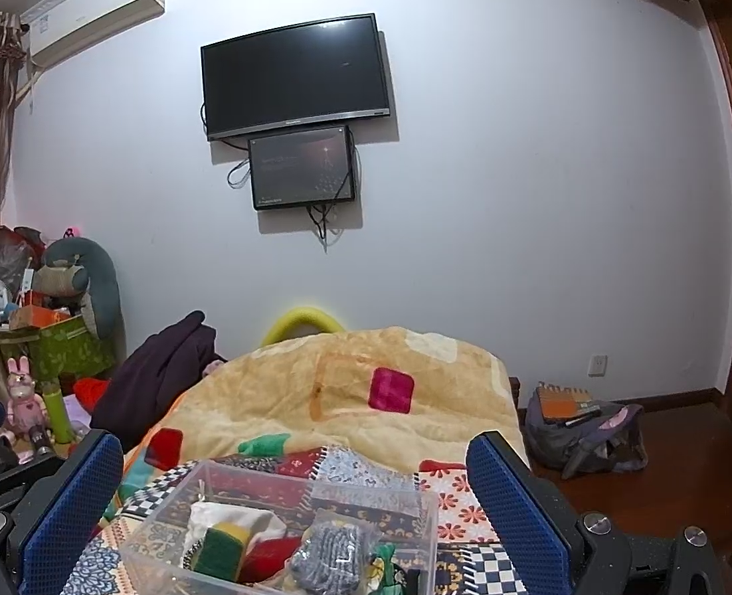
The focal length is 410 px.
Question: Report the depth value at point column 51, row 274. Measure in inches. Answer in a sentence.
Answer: In this image, the depth of point column 51, row 274 is roughly 60.1 in.

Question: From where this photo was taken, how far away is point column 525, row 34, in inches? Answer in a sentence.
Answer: The z-distance from the camera to point column 525, row 34 is 53.6 in.

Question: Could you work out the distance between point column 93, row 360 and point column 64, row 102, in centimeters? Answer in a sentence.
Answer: Taking depth into account, point column 93, row 360 and point column 64, row 102 are 138.0 cm apart.

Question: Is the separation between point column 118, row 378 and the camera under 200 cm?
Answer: Yes.

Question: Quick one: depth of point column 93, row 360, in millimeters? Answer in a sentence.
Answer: Point column 93, row 360 sits 1539 mm from the camera.

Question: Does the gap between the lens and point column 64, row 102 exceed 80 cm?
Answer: Yes.

